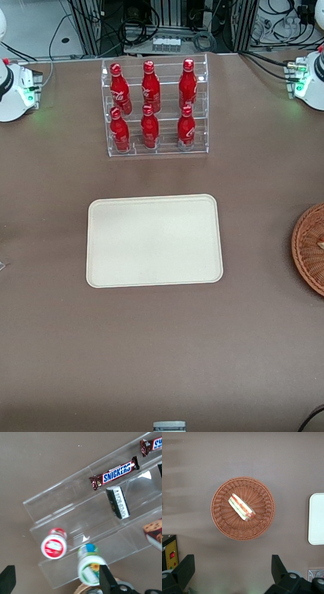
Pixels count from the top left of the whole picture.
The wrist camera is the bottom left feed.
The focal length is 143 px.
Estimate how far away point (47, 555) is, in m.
0.327
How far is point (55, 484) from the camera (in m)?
0.461
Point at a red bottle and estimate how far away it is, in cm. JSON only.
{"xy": [54, 545], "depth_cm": 32.0}
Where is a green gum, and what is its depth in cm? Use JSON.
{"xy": [89, 567], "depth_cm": 26.0}
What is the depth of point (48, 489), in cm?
46.5
